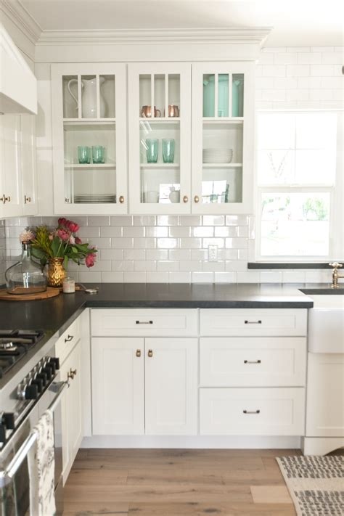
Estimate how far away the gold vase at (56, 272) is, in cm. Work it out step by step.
Edge pixels: (56, 257), (56, 287)
Actual size ≈ 19.5 cm
Size in the image = 287 - 257 = 30 px
Focal length ≈ 500 px
Depth = focal length · actual size / size in the image = 500 · 19.5 / 30 = 325.0 cm
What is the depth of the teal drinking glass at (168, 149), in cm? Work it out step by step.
Edge pixels: (168, 138), (168, 163)
Actual size ≈ 15.8 cm
Size in the image = 163 - 138 = 25 px
Depth = focal length · actual size / size in the image = 500 · 15.8 / 25 = 316.0 cm
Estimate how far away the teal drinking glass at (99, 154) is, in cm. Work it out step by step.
Edge pixels: (98, 145), (98, 164)
Actual size ≈ 11.8 cm
Size in the image = 164 - 145 = 19 px
Depth = focal length · actual size / size in the image = 500 · 11.8 / 19 = 310.5 cm
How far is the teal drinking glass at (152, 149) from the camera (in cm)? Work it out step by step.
Edge pixels: (152, 139), (152, 163)
Actual size ≈ 15.7 cm
Size in the image = 163 - 139 = 24 px
Depth = focal length · actual size / size in the image = 500 · 15.7 / 24 = 327.1 cm
